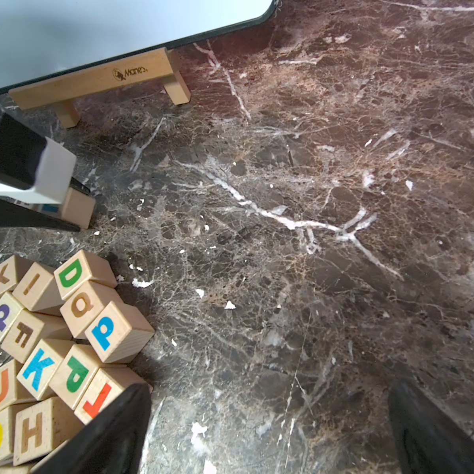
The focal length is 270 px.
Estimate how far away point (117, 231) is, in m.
0.259
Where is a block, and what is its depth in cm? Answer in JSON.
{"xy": [119, 331], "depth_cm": 18.8}
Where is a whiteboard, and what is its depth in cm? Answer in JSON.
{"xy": [9, 42], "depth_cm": 26.9}
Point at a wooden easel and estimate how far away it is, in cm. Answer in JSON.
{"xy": [154, 64], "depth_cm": 25.2}
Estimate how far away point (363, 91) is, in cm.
25.0
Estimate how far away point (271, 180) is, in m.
0.238
